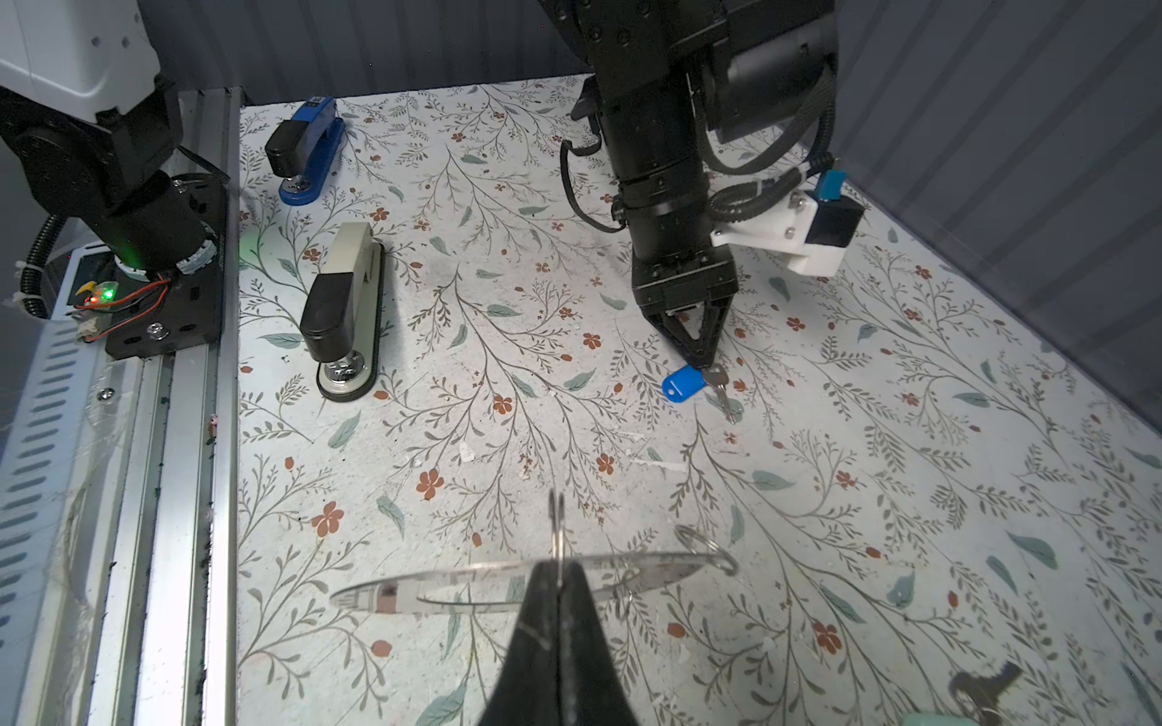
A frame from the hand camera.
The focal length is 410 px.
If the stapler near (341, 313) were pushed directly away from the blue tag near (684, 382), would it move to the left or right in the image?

left

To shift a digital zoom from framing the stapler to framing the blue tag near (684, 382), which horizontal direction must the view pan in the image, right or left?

right

